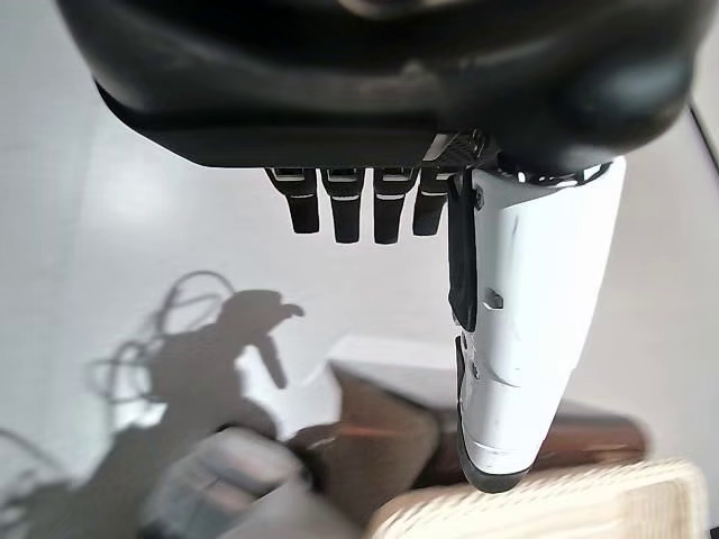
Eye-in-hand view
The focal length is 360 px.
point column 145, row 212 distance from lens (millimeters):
581
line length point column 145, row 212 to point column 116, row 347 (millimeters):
209
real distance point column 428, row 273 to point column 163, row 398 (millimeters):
505
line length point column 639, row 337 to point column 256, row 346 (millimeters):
932
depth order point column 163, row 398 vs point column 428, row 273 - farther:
point column 428, row 273
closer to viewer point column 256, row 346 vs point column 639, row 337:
point column 256, row 346
